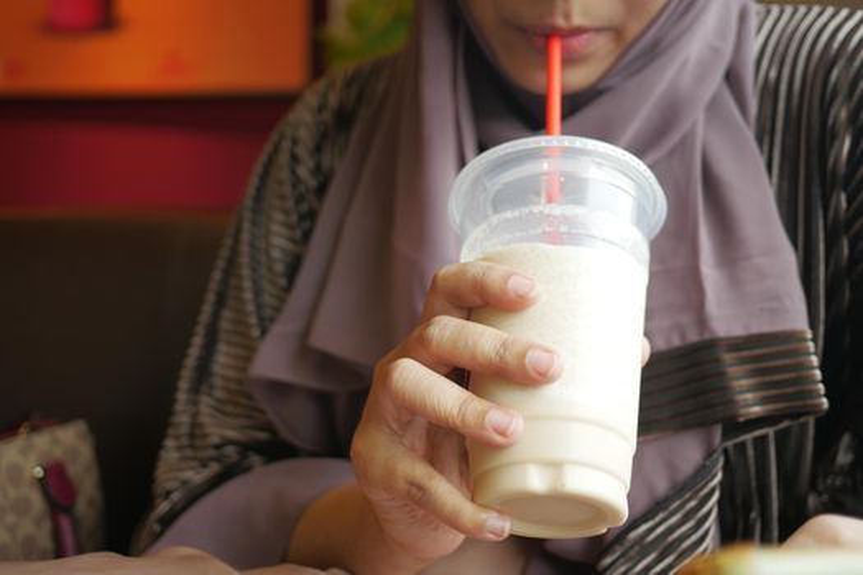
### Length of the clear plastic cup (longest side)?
14.8cm

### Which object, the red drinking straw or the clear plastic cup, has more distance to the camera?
the red drinking straw

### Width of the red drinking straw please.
0.6cm

